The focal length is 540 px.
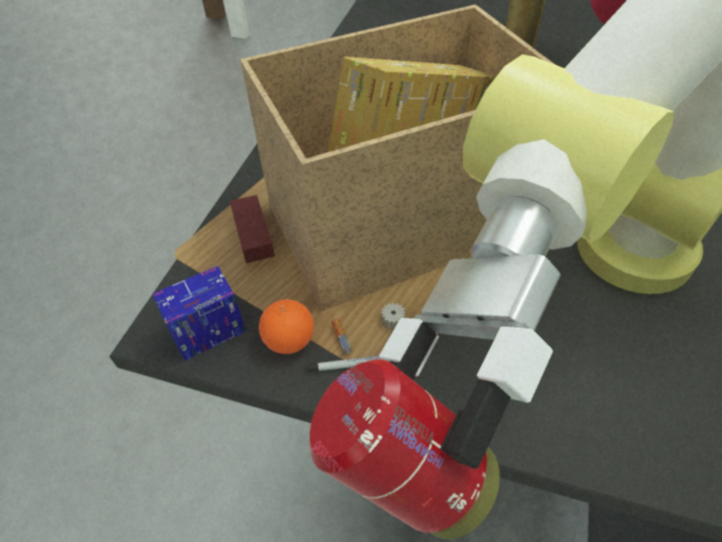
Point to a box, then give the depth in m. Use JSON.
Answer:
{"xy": [200, 313], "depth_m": 0.563}

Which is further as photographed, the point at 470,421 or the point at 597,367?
the point at 597,367

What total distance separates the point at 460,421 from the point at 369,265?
0.326 m

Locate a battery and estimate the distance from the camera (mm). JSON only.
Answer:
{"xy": [341, 336], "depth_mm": 606}

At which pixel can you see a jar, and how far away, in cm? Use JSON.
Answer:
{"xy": [399, 451], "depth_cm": 29.2}

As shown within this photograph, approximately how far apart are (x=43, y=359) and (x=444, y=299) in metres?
1.689

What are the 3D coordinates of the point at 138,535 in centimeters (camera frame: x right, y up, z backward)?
(-55.7, -66.1, -135.0)

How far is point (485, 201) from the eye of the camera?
417 mm

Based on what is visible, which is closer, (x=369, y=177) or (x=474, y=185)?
(x=369, y=177)

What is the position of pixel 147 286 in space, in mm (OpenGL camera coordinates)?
(-738, -55, -1865)

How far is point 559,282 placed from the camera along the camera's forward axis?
66.4cm

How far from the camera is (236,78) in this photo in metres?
2.729

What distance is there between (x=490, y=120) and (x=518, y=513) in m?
1.241

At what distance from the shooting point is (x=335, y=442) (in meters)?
0.303

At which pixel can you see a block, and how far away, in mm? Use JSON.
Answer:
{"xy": [252, 228], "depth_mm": 698}

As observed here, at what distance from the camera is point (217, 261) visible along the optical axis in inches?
27.40

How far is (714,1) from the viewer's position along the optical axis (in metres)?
0.363

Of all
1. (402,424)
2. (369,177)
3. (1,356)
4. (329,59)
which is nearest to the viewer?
(402,424)

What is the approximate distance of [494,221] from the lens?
1.258ft

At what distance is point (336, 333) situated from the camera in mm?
612

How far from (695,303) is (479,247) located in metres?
0.409
